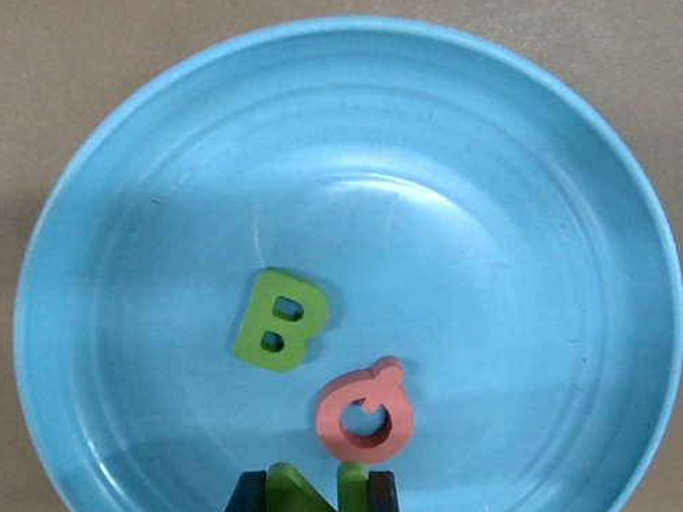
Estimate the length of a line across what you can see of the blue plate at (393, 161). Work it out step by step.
Actual size ≈ 18.7 cm
Edge pixels: (20, 288), (682, 292)
Size in the image = √((682 - 20)² + (292 - 288)²) = 662 px
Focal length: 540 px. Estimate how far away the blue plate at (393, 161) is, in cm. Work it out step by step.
Distance = focal length × actual size / size in the image = 540 × 18.7 / 662 = 15.3 cm
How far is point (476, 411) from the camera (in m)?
0.19
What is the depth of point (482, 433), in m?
0.19
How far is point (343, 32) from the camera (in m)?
0.13
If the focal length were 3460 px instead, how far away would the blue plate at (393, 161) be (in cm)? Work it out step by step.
Distance = focal length × actual size / size in the image = 3460 × 18.7 / 662 = 97.7 cm
